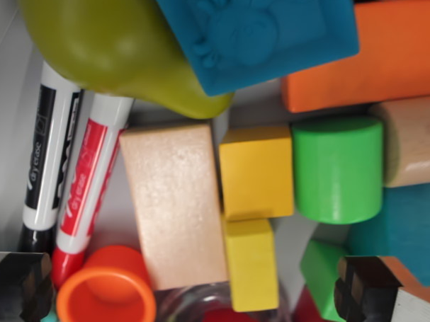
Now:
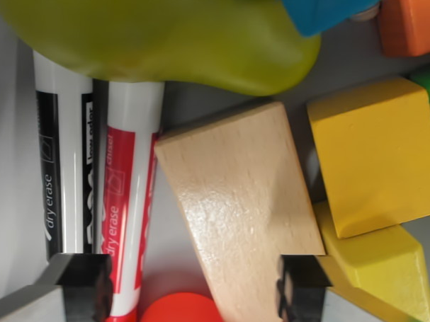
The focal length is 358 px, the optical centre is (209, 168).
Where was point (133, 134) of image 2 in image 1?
[106, 127]
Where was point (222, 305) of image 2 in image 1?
[147, 255]
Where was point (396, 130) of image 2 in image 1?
[270, 158]
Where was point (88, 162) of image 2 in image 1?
[68, 139]
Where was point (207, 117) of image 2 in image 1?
[160, 123]
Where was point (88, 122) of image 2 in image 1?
[73, 111]
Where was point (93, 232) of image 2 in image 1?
[62, 189]
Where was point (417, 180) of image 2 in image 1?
[280, 191]
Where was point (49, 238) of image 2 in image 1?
[30, 188]
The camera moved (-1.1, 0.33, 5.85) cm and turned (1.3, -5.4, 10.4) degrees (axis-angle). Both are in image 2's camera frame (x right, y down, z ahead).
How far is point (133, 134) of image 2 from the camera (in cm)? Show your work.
Same point in image 1: (106, 127)
Lens distortion: small
With the camera's turn undone = (106, 127) rotated by (-1.3, 5.4, -10.4) degrees = (137, 152)
Disparity in y = 152 - 134 = 18 px
Pixels from centre = 152 - 168 = -16 px
Depth = (focal length × move down - pixels from centre × move ahead) / disparity = (358 × 0.33 - (-16) × 5.85) / 18 = (118.14 - (-93.6)) / 18 = 211.74 / 18 = 11.8 cm
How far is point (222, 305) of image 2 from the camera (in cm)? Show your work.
Same point in image 1: (147, 255)
Lens distortion: small
With the camera's turn undone = (147, 255) rotated by (-1.3, 5.4, -10.4) degrees = (198, 269)
Disparity in y = 269 - 305 = -36 px
Pixels from centre = 269 - 168 = 101 px
Depth = (focal length × move down - pixels from centre × move ahead) / disparity = (358 × 0.33 - 101 × 5.85) / (-36) = (118.14 - 590.85) / (-36) = -472.71 / (-36) = 13.1 cm
